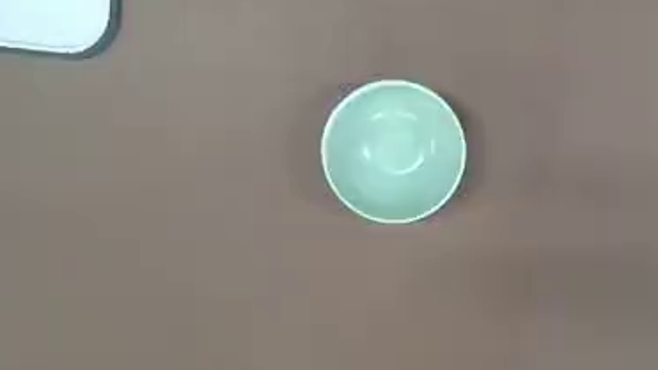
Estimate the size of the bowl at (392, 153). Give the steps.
Real size ~ 12.7 cm
Edge pixels: (320, 152), (467, 152)
Size in pixels = 467 - 320 = 147 px
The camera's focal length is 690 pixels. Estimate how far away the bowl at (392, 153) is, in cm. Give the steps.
Distance from the camera = focal length * real size / size in pixels = 690 * 12.7 / 147 = 59.6 cm
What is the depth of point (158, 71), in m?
0.624
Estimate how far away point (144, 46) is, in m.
0.621
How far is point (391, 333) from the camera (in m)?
0.656
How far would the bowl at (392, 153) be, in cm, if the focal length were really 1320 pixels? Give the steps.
Distance from the camera = focal length * real size / size in pixels = 1320 * 12.7 / 147 = 114.0 cm
